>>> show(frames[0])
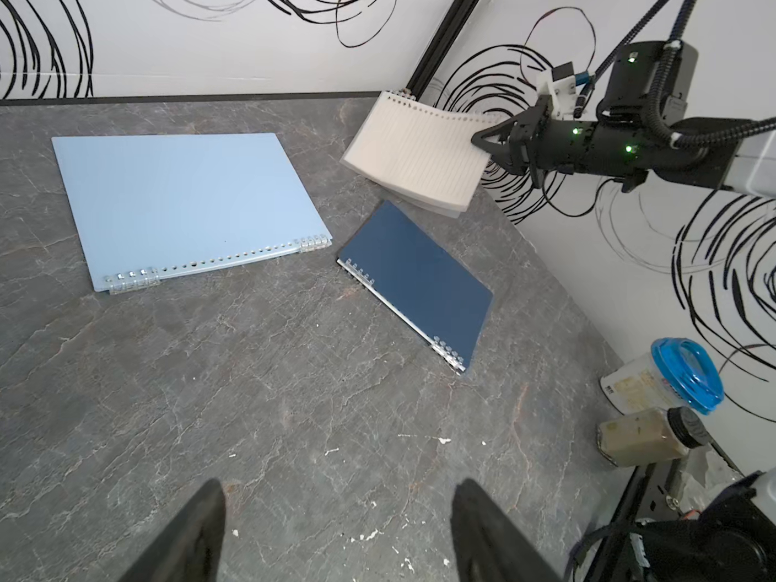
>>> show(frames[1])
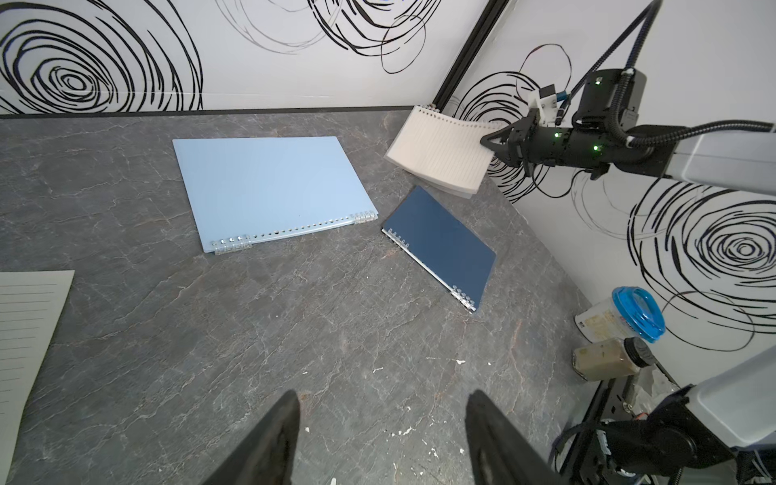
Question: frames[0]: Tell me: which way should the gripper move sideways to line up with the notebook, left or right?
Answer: left

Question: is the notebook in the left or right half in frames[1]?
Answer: left

